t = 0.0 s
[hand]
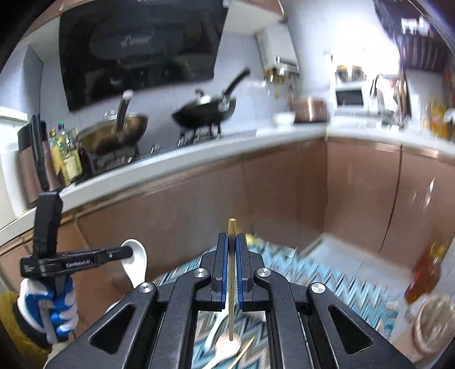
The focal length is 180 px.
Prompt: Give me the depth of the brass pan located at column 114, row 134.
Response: 49.9 cm

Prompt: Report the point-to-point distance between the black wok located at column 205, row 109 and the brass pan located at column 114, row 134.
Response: 38.0 cm

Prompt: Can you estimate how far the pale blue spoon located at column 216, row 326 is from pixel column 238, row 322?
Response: 5.0 cm

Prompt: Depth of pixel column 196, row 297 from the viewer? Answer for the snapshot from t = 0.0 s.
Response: 6.9 cm

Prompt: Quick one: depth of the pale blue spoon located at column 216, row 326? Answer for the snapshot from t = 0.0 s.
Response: 31.3 cm

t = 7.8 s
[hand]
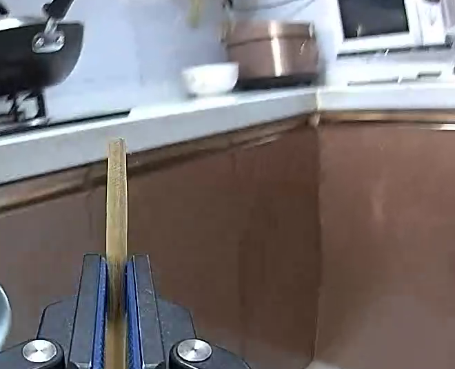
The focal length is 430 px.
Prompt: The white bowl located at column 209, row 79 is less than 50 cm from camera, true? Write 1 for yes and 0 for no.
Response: 0

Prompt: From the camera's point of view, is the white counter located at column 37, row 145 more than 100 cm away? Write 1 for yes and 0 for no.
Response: 0

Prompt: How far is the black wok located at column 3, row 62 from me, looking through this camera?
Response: 59.6 cm

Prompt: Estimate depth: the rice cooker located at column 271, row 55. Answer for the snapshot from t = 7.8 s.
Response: 130.8 cm

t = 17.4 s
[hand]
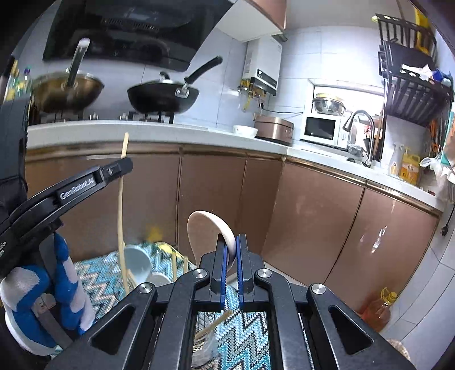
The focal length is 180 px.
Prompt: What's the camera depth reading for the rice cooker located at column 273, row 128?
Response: 122.1 cm

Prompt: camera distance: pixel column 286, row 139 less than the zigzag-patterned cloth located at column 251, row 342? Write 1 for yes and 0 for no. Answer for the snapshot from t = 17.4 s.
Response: 0

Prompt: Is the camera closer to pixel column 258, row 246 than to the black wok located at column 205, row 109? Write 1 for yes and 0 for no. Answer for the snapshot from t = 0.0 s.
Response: 1

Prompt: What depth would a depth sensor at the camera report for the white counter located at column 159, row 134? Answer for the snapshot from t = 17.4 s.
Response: 40.6 cm

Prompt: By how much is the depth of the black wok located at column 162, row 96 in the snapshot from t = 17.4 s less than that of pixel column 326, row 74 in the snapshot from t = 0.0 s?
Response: 54.2 cm

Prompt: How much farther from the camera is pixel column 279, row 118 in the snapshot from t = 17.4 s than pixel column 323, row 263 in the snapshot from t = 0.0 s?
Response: 23.1 cm

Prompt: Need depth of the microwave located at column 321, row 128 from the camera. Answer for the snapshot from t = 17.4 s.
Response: 118.7 cm

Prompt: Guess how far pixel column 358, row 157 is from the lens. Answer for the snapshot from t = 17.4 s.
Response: 100.4 cm

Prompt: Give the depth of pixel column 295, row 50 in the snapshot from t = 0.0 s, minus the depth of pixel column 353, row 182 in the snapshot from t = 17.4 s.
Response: 52.3 cm

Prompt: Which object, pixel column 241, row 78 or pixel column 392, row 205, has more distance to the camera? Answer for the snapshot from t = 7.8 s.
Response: Pixel column 241, row 78

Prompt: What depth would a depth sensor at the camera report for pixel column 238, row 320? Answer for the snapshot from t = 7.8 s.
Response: 81.1 cm

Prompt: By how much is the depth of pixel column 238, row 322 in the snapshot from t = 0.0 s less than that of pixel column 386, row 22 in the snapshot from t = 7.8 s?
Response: 95.6 cm

